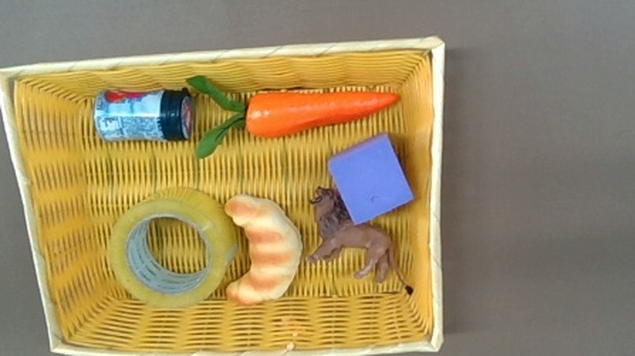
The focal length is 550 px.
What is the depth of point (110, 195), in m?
0.563
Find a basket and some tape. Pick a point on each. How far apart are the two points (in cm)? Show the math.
Basket: pixel (80, 180), depth ≈ 55.6 cm
Tape: pixel (152, 284), depth ≈ 54.0 cm
Gap in the image plane ≈ 13.0 cm
Depth gap = 55.6 - 54.0 = 1.6 cm
Straight-line distance = √(gap in the image plane² + depth gap²) = √(13.0² + 1.6²) = 13.1 cm
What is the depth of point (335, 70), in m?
0.497
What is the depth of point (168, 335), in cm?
55.6
